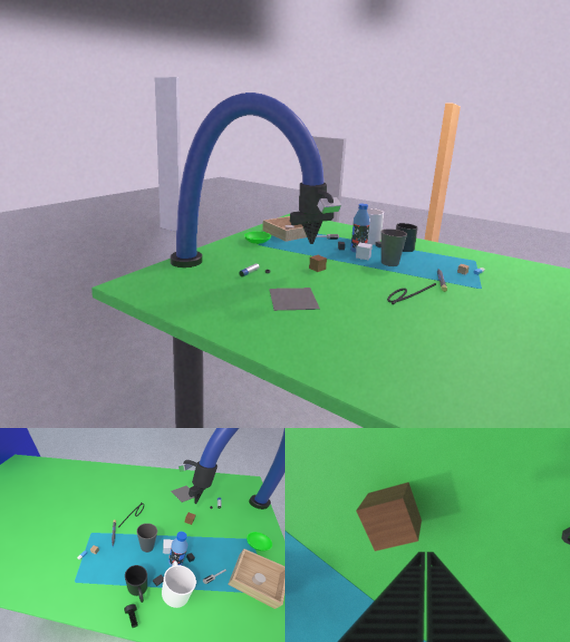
The picture puts the cube near [390, 517] at a depth of 18.5 centimeters.
The picture puts the spot at pixel [540, 442] at a depth of 18.8 centimeters.
The picture puts the spot at pixel [296, 506] at a depth of 22.3 centimeters.
The picture puts the spot at pixel [286, 612] at a depth of 28.4 centimeters.
The picture puts the spot at pixel [334, 462] at a depth of 20.3 centimeters.
The picture puts the spot at pixel [318, 573] at a depth of 25.6 centimeters.
The distance of the cube near [390, 517] from the spot at pixel [540, 442] is about 11.8 centimeters.
